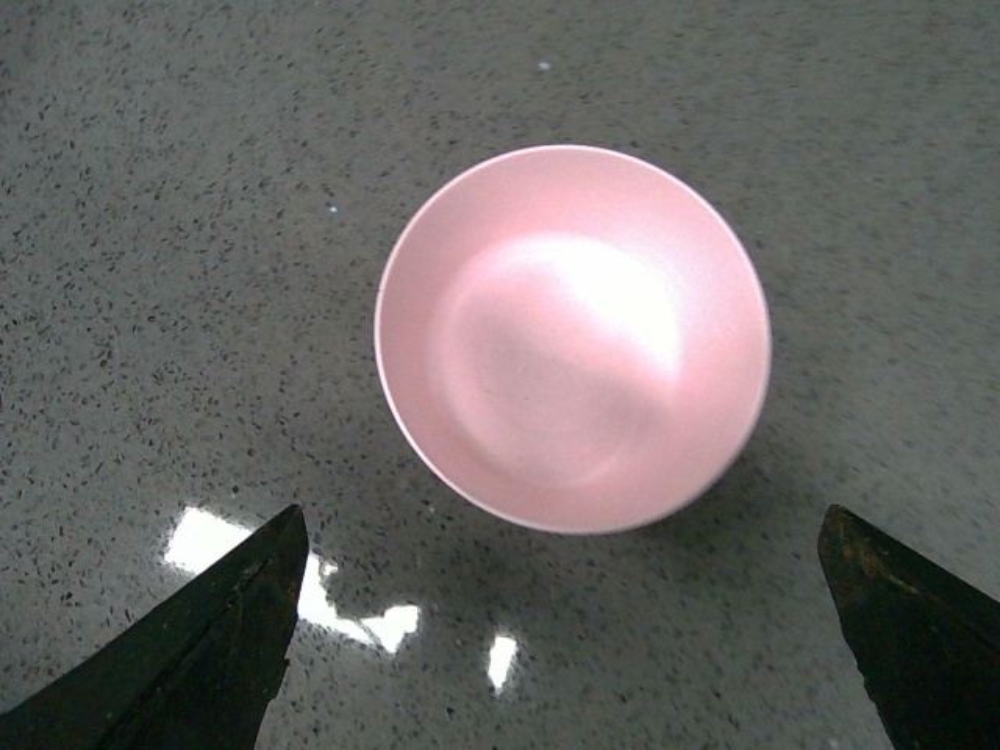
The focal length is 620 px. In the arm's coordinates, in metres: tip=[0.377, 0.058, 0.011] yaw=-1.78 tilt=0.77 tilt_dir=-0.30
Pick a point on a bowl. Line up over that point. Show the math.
Bowl: pixel (574, 332)
Spot straight below the gripper: (492, 528)
Error right in the image ≈ 0.029 m
Error up in the image ≈ 0.072 m
Image right, in the arm's axes = (cos(yaw), sin(yaw)) = (cos(-1.78), sin(-1.78)) = (-0.208, -0.978)
Image up, in the arm's axes = (-sin(yaw), cos(yaw)) = (0.978, -0.208)
Move = error right × image right + error up × image up = 0.029 × (-0.208, -0.978) + 0.072 × (0.978, -0.208) = (0.064, -0.043) m
Target = tip + move = (0.377, 0.058) + (0.064, -0.043) = (0.441, 0.015) m
Distance to move = √(0.064² + (-0.043)²) = 0.077 m
Lined up before the move (within 0.02 m)? 0.077 ≥ 0.02, so no
